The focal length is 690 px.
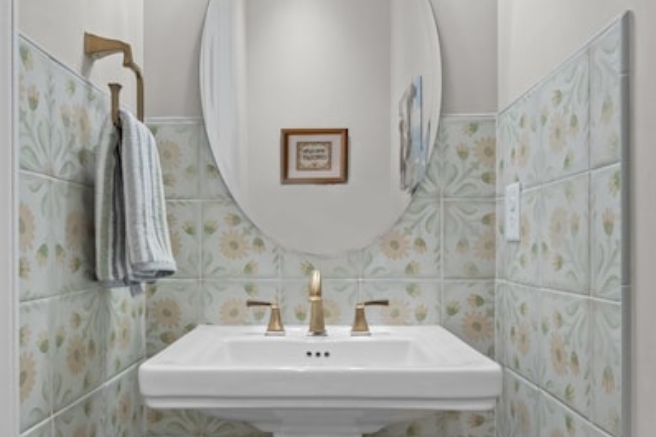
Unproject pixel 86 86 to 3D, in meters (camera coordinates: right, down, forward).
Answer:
(-0.48, -0.26, 1.36)

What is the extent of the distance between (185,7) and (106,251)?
2.53 feet

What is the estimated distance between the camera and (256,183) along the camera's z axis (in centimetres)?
175

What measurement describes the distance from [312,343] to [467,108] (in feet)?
2.33

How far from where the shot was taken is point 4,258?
3.25ft

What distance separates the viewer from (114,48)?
1.40 m

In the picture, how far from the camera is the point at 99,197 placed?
4.22ft

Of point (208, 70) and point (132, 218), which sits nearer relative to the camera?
point (132, 218)

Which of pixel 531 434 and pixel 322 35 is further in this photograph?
pixel 322 35

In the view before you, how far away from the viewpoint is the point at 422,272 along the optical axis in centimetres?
173

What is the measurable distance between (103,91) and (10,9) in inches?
16.8

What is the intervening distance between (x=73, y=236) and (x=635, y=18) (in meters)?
0.99

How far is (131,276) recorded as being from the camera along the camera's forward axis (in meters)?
1.33

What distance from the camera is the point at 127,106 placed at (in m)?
1.62

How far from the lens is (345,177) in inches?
68.9

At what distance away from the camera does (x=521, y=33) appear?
1.56 metres

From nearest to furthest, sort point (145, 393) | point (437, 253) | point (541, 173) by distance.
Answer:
point (145, 393) < point (541, 173) < point (437, 253)

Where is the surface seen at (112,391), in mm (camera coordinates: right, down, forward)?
(-469, 377, 1469)

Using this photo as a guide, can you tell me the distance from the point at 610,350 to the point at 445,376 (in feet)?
0.86

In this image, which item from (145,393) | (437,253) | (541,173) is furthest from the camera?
(437,253)

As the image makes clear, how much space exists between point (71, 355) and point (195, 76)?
82 centimetres

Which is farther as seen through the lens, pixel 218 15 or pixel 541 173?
pixel 218 15

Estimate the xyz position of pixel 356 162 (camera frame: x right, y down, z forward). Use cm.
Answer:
(7, -14, 175)
